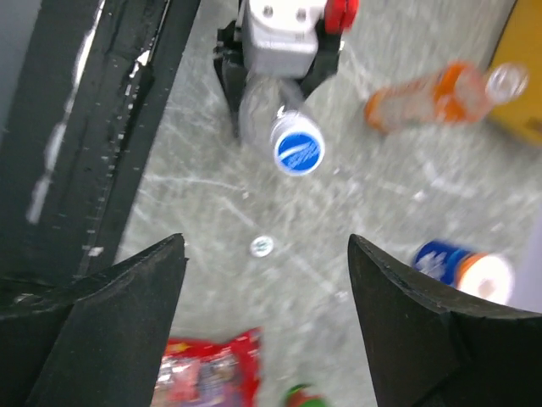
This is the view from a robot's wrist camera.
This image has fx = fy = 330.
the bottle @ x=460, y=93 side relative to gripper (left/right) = Right
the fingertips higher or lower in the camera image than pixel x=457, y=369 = Higher
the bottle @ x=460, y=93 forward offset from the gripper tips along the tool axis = 0.218 meters
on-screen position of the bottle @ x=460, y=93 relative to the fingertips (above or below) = Above
